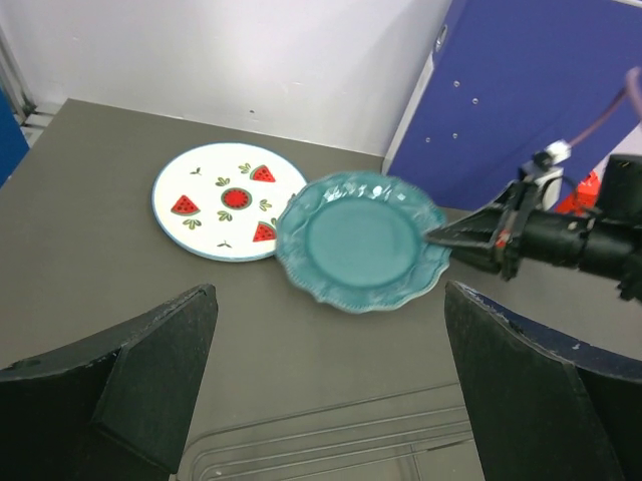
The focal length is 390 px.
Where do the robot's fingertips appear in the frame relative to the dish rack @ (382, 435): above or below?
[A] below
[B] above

B

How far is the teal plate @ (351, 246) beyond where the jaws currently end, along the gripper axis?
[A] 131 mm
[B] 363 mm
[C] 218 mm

C

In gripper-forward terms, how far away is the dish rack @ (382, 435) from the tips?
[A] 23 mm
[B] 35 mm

A

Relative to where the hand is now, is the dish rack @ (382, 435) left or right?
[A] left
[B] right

B

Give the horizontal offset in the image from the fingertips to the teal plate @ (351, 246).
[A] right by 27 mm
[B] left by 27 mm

A

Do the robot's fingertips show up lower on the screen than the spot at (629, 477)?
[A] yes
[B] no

B

